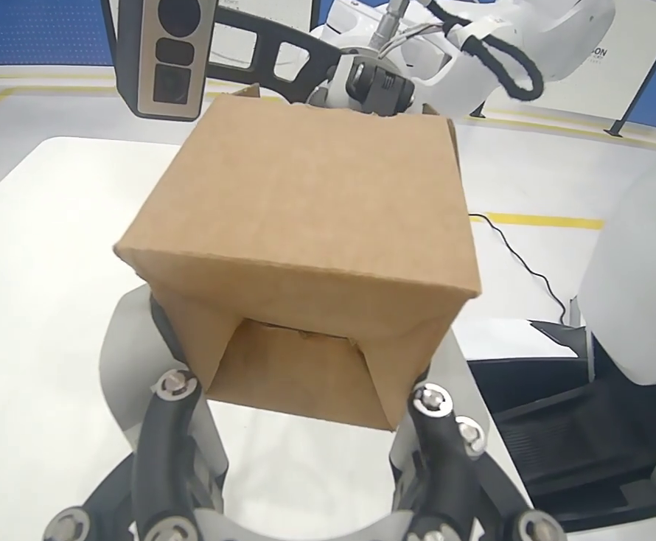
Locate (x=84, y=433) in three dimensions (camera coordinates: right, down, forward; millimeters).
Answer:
(-190, 125, 246)

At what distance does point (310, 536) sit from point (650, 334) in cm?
36.9

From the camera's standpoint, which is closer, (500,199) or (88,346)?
(88,346)

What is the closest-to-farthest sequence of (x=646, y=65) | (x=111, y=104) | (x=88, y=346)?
1. (x=88, y=346)
2. (x=111, y=104)
3. (x=646, y=65)

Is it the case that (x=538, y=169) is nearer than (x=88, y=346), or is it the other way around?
(x=88, y=346)

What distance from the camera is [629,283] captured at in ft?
1.179

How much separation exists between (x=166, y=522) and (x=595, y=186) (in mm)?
3010

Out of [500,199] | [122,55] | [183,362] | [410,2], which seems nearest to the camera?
[183,362]

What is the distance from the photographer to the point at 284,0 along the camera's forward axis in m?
2.566

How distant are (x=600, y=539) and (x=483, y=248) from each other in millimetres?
1366

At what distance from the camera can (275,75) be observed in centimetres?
21.5

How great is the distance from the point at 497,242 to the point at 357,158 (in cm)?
182.7

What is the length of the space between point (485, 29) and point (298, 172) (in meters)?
0.151

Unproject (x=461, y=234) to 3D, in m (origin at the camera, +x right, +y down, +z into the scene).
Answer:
(0.031, -0.008, 0.085)

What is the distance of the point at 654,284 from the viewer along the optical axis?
0.332 m

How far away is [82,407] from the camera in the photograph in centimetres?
26.1

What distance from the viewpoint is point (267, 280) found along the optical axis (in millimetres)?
79

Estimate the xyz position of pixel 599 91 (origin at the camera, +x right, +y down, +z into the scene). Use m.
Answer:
(2.402, -1.582, 3.277)

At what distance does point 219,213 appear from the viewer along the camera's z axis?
0.282ft

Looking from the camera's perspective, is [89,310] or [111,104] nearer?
[89,310]

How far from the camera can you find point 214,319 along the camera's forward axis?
0.093 meters

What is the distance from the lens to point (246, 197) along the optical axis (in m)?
0.090

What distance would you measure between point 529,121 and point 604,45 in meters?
0.778
